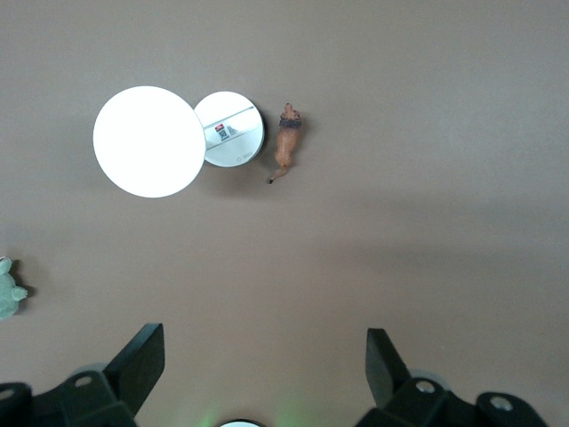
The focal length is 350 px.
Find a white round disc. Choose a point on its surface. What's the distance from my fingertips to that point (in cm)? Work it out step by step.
Where the fingertips would meet: pixel (265, 347), depth: about 16.4 cm
White round disc: pixel (148, 140), depth: about 36.9 cm
Forward = object depth - fingertip depth = 36.9 - 16.4 = 20.5 cm
Right of the fingertips: about -13.8 cm
Down from the fingertips: about -14.5 cm
Distance = sqrt(forward^2 + right^2 + down^2) = sqrt(20.5^2 + (-13.8)^2 + (-14.5)^2) = 28.7 cm
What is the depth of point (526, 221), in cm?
60.1
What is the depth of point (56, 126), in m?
0.58
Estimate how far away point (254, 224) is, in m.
0.61
